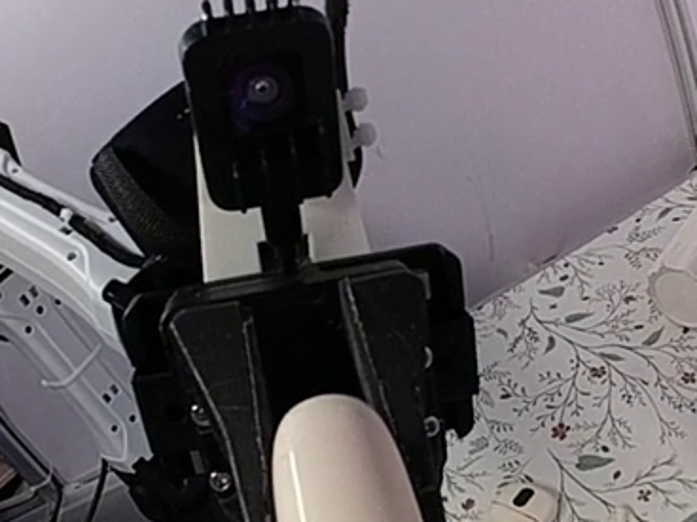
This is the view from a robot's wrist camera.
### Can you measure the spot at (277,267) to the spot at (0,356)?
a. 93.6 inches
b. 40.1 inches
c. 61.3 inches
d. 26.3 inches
d.

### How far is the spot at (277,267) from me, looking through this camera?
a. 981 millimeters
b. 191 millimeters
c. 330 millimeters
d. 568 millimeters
b.

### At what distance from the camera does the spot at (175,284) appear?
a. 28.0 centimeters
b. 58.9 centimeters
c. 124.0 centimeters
a.

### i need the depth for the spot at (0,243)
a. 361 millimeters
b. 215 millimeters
a.

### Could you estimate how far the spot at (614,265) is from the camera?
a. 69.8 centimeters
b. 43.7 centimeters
a.

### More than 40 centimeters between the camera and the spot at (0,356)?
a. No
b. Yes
b.

